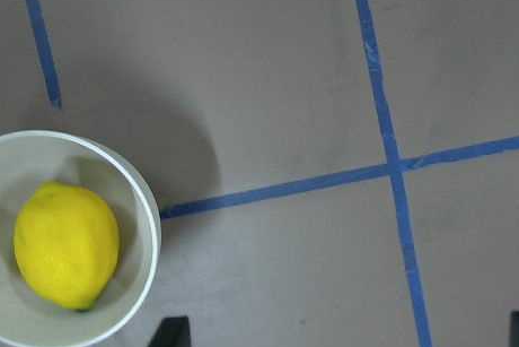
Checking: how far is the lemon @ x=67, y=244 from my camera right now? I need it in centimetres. approximately 35.7 centimetres
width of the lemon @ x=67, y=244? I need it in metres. approximately 0.076 metres
